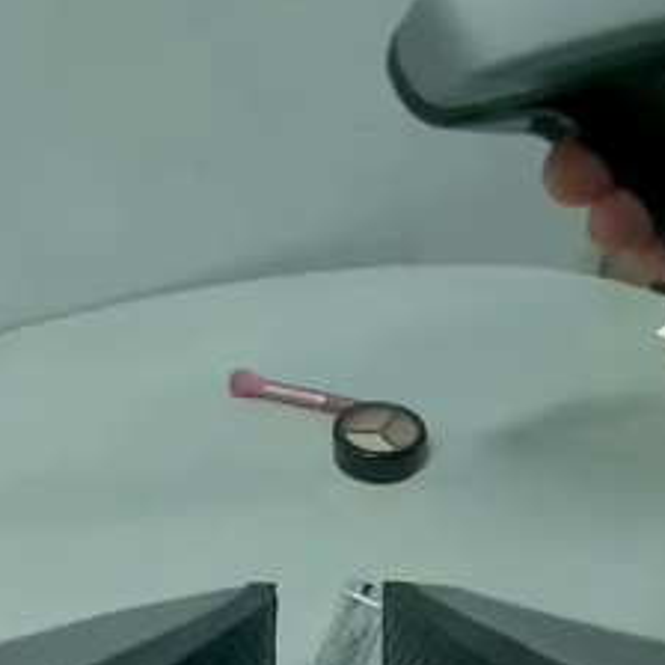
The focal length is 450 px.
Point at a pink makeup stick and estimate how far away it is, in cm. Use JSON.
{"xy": [244, 381], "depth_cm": 28.7}
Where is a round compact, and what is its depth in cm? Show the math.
Location: (384, 446)
Edge pixels: (333, 442), (426, 442)
Size in the image = 426 - 333 = 93 px
Physical size ≈ 4.5 cm
Depth = focal length × physical size / size in the image = 450 × 4.5 / 93 = 21.8 cm
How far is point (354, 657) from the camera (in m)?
0.143
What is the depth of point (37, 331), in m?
0.377
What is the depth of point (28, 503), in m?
0.198
